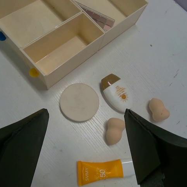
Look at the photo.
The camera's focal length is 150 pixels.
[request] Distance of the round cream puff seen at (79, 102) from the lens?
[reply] 34.0 cm
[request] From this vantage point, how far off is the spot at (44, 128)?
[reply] 13.7 cm
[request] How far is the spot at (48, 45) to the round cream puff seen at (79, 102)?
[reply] 14.7 cm
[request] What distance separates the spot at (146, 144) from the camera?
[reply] 9.0 cm
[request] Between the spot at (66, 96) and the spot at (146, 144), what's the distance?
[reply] 26.6 cm
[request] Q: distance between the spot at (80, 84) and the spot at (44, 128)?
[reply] 22.4 cm
